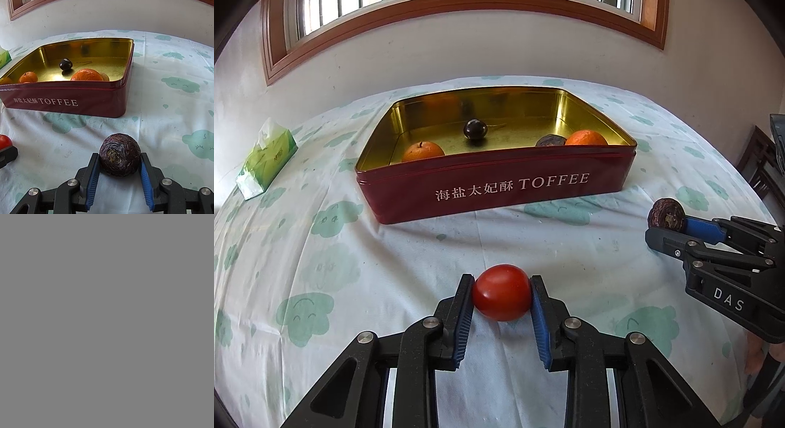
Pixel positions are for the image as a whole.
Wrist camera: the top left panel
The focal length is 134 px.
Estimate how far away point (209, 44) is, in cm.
47.7
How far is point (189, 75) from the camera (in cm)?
23.5
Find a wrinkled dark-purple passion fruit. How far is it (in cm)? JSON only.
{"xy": [119, 157], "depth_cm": 10.4}
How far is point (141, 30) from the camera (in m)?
0.534
